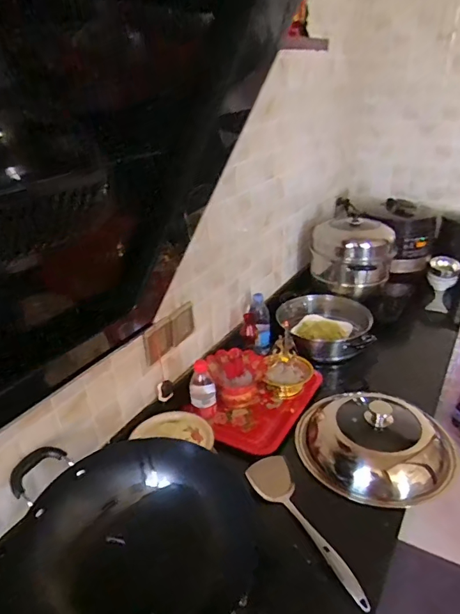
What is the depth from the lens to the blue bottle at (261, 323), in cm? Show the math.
Opposite edges: (257, 292), (265, 354)
Physical span across the line of sight ≈ 19.1 cm
Apparent span = √((265 − 257)² + (354 − 292)²) = 63 px
Focal length ≈ 450 px
Distance = focal length × physical span ÷ apparent span = 450 × 19.1 ÷ 63 = 136.4 cm
